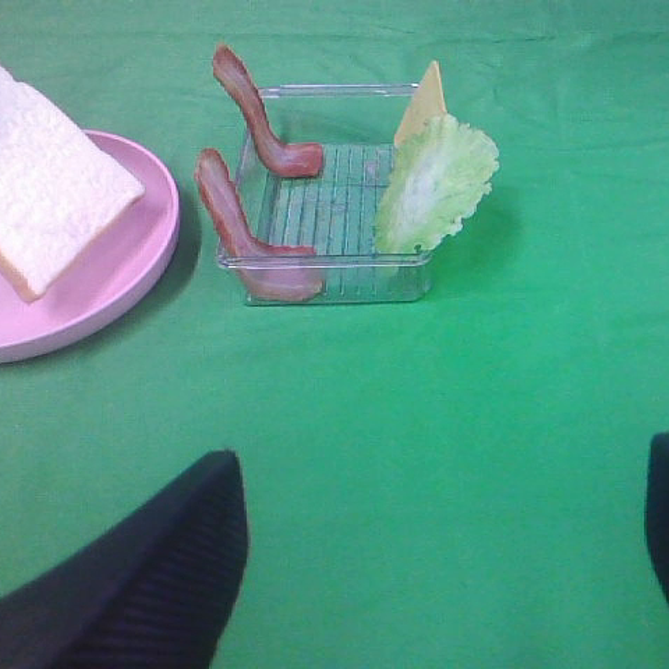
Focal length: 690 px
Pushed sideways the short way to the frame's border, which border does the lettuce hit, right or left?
right

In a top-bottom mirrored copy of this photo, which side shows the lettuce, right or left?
right

